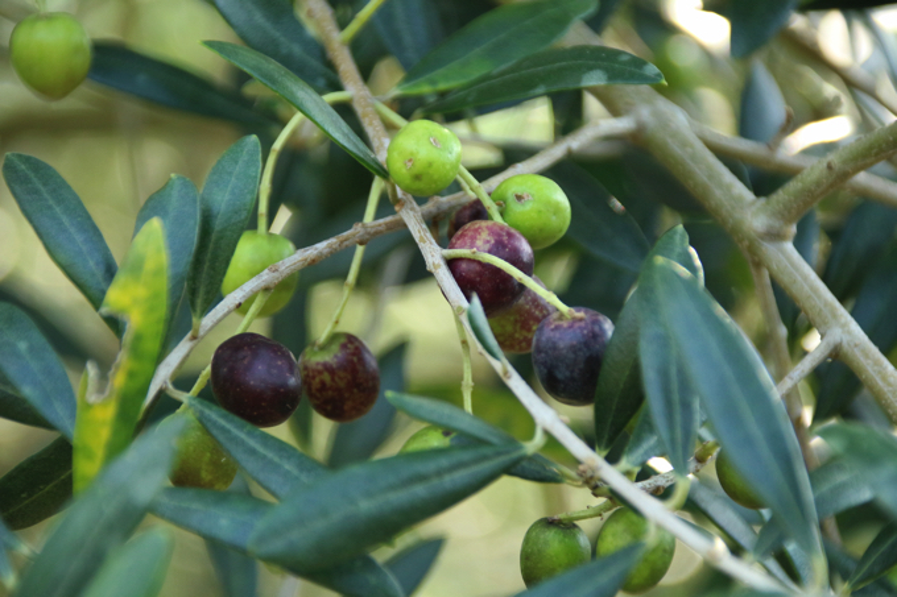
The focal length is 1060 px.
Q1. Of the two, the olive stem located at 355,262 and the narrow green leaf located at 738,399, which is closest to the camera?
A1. narrow green leaf

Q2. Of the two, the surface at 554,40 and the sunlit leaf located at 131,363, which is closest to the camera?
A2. sunlit leaf located at 131,363

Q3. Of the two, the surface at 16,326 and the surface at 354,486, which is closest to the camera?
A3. surface at 354,486

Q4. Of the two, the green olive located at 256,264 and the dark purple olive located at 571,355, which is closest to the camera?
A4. dark purple olive

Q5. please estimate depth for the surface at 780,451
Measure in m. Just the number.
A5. 0.141

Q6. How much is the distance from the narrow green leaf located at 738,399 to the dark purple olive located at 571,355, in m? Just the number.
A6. 0.036

